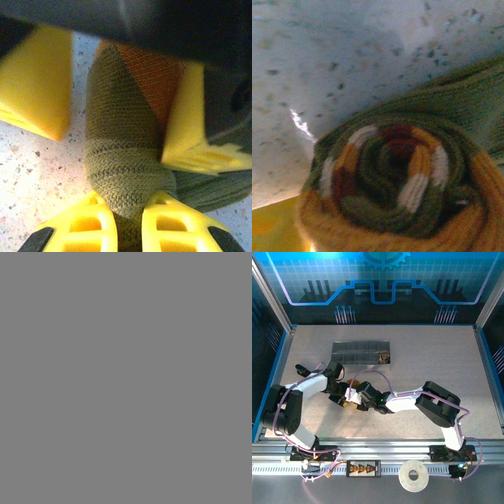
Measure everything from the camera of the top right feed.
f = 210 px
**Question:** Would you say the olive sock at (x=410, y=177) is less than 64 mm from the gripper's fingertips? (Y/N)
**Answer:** Y

